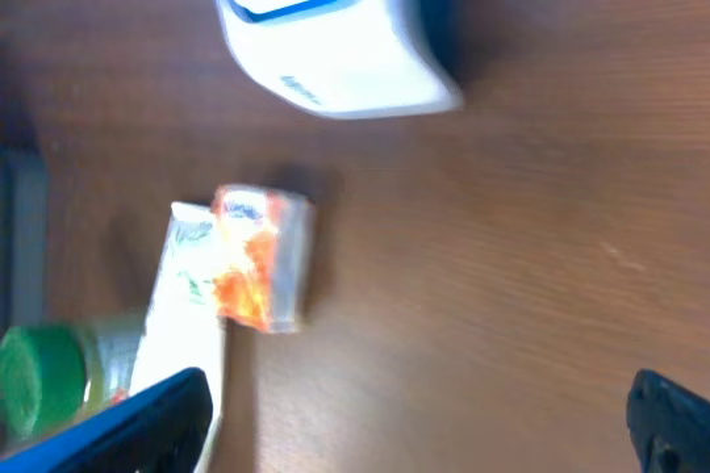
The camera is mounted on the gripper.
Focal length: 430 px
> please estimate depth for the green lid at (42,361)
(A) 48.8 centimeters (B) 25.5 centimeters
(B)
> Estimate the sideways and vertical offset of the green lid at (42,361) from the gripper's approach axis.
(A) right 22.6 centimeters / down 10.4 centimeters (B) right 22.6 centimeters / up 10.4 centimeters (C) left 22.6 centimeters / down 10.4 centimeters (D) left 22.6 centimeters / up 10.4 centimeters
(C)
